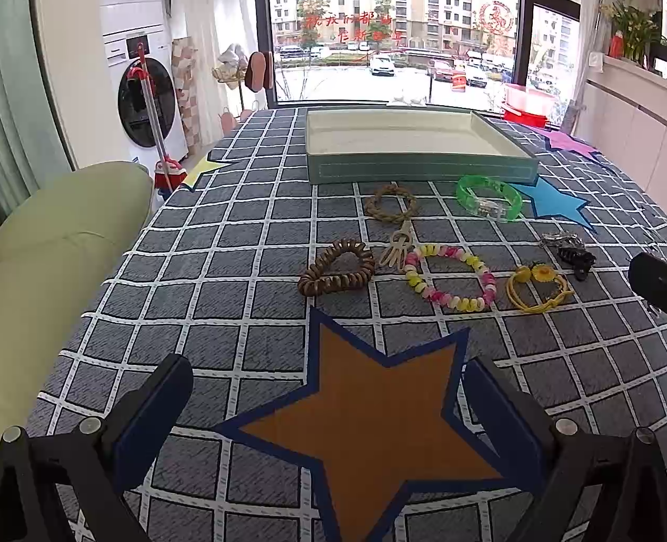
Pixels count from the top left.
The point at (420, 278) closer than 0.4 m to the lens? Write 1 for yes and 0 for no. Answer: 1
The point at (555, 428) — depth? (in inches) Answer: I'd say 2.4 in.
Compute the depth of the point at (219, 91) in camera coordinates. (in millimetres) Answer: Roughly 1703 mm.
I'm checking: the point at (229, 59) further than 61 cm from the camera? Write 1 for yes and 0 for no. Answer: 1
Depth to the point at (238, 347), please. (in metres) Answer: 0.191 m, roughly.
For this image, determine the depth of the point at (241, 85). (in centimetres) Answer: The camera is 167.3 cm from the point at (241, 85).
